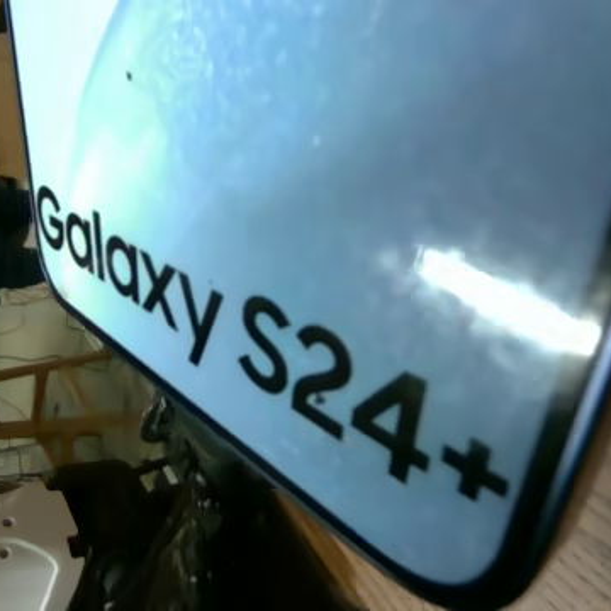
Query: sideways and vertical correction to aim the gripper at the phone? [cm] Digits only. Use signs: + is right and up.
Result: (0.9, 6.2)
Query: Give me the range from the camera to the phone. [cm] Digits only.
Result: 3.7
